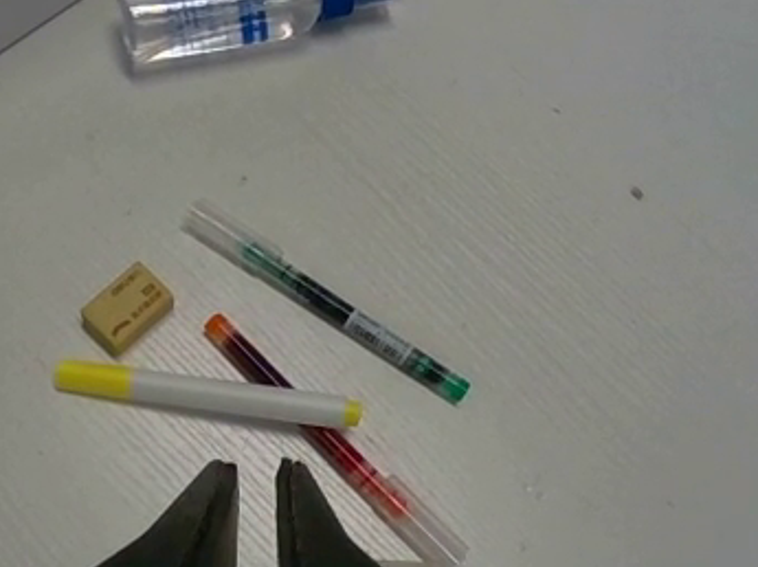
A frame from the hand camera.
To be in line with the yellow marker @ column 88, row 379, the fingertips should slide 76 mm left.
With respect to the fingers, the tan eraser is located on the left.
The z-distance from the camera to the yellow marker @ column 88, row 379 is 345 mm.
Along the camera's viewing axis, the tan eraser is 350 mm out.
